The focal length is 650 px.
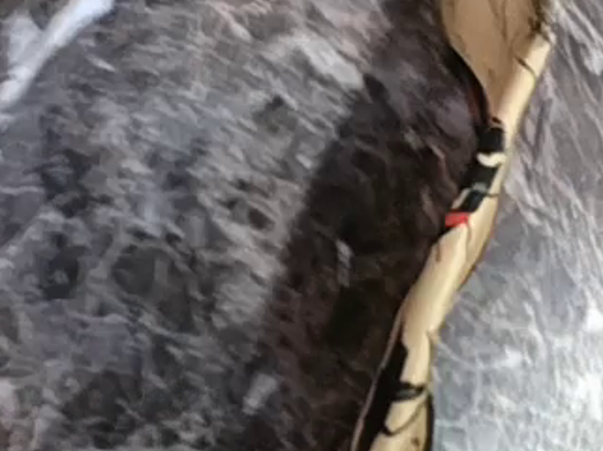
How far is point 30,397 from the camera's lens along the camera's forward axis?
0.114m

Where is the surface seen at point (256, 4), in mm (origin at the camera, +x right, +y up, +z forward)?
(-10, 48, 134)

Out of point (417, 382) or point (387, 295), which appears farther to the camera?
point (387, 295)

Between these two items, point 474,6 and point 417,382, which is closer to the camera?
point 417,382

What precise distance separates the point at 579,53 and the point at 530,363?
7.3cm

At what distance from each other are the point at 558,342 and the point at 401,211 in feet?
0.140

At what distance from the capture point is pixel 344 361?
120 millimetres

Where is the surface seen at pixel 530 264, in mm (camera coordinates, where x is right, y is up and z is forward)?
(47, -8, 127)

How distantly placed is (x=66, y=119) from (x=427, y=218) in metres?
0.076

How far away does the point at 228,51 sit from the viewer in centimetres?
13.1

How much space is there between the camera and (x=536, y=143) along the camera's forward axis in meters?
0.133

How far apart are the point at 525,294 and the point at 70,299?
90 millimetres

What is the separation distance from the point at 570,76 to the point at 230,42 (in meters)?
0.077

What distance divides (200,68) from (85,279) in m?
0.048

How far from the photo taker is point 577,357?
0.406 ft

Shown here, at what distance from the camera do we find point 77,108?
0.414ft

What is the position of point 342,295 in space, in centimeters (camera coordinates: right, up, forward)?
(0.8, -1.3, 12.3)

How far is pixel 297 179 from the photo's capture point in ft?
0.416

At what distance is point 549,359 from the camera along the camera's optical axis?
4.86 inches

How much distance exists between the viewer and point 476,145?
0.131 meters
